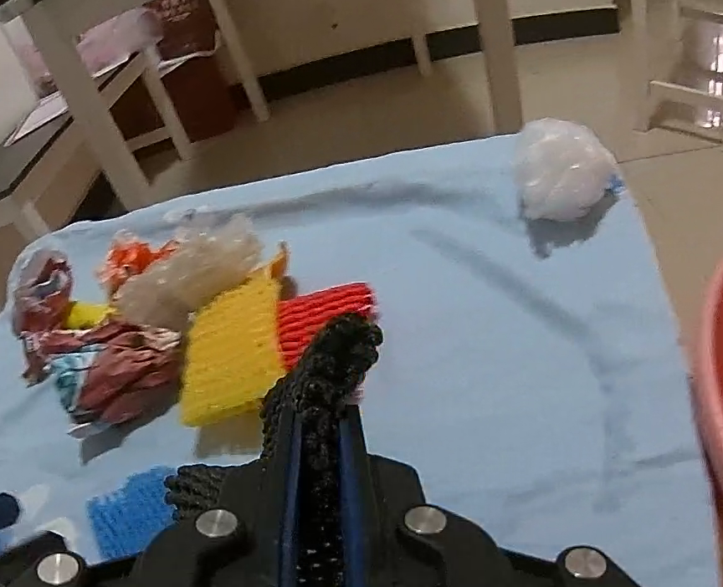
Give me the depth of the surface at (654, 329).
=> Estimated at 8.5 in.
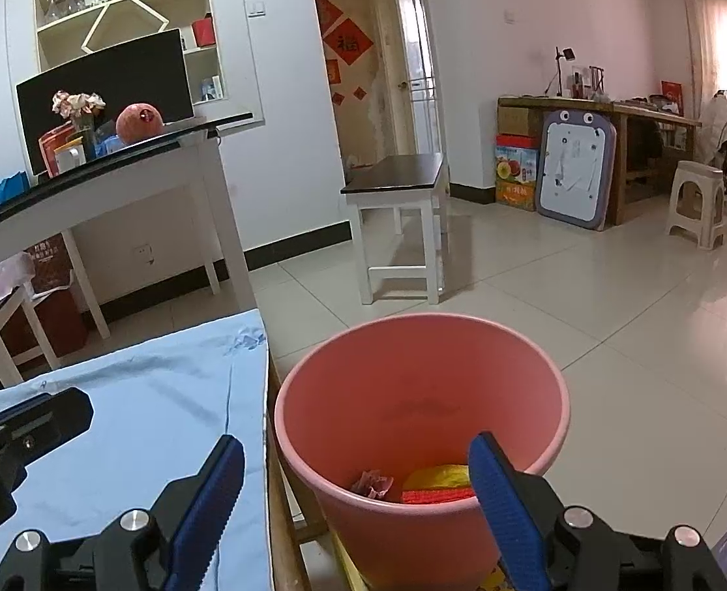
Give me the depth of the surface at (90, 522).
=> Estimated at 8.8 in.
